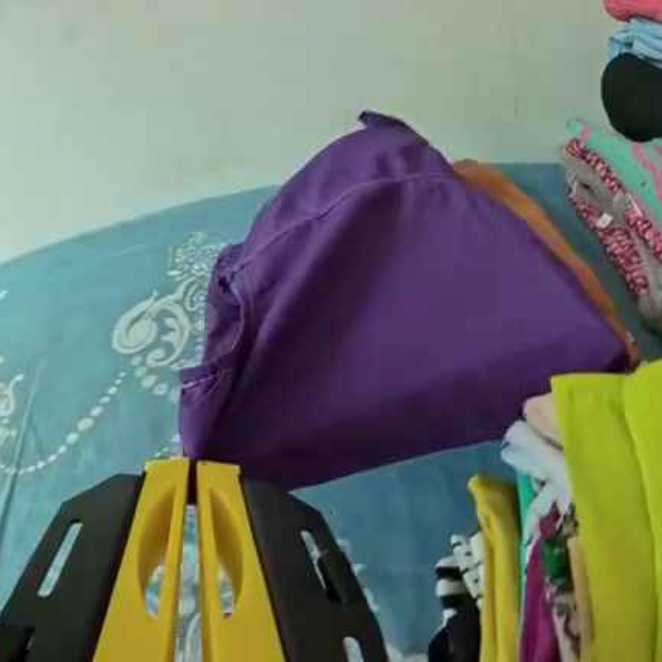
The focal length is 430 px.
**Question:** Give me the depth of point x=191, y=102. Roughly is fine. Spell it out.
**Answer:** sixty-three centimetres

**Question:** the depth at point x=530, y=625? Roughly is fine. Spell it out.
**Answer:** seventeen centimetres

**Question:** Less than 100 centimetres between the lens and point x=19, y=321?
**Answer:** yes

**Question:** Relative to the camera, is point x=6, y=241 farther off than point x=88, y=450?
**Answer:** yes

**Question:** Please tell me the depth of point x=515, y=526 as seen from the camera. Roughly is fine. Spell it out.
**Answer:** twenty-three centimetres

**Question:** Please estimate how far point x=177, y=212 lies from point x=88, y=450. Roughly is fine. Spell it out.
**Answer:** forty-six centimetres

